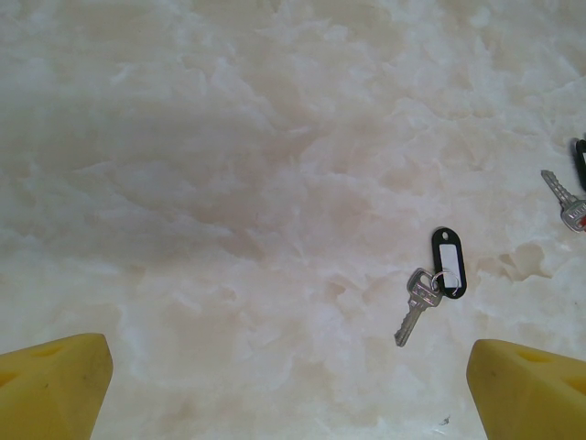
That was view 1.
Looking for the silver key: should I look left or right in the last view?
Right.

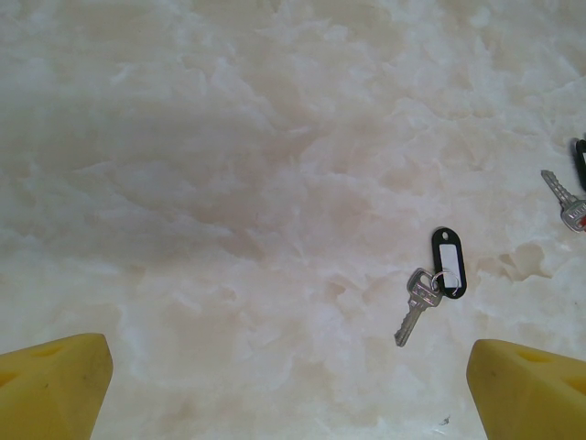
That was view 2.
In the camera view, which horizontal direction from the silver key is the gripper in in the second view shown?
Left.

